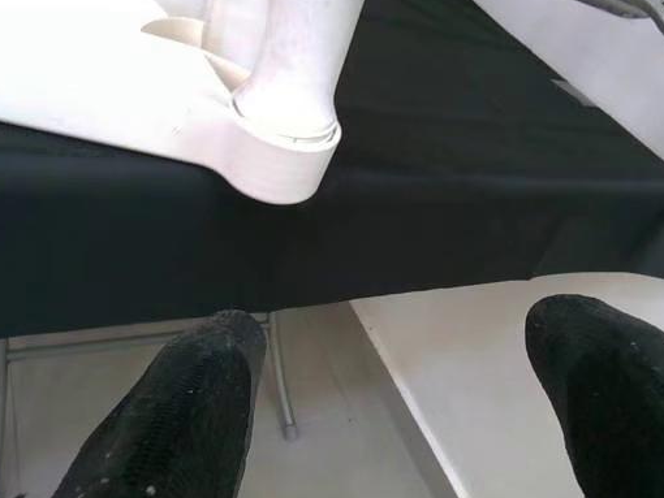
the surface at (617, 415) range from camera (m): 0.070
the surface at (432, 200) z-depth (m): 0.338
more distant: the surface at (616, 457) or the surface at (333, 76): surface at (333, 76)
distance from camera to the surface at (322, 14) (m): 0.224
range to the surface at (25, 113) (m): 0.224
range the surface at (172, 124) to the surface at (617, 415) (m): 0.212
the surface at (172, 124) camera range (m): 0.236
